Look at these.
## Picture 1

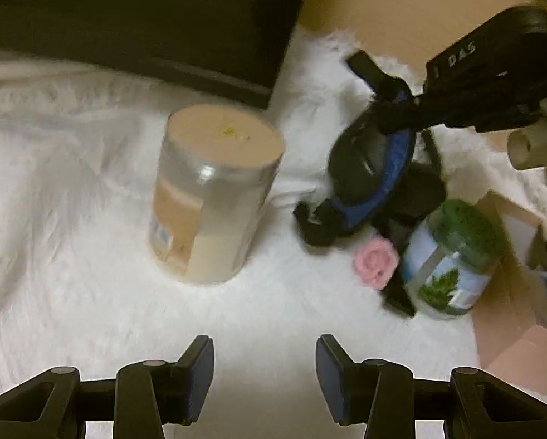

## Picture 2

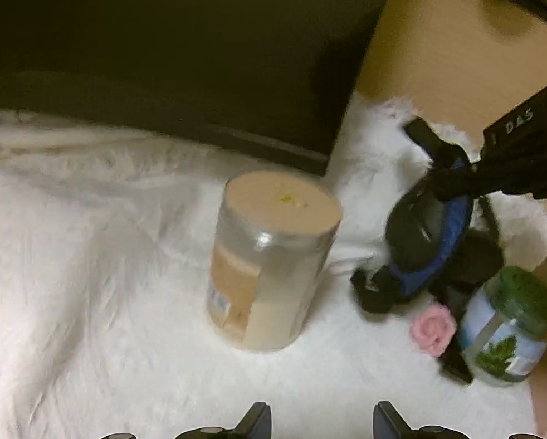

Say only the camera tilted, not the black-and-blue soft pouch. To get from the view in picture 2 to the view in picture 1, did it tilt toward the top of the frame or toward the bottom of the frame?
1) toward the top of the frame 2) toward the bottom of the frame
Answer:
2
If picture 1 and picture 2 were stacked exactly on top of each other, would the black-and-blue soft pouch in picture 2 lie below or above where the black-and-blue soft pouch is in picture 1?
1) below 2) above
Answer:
1
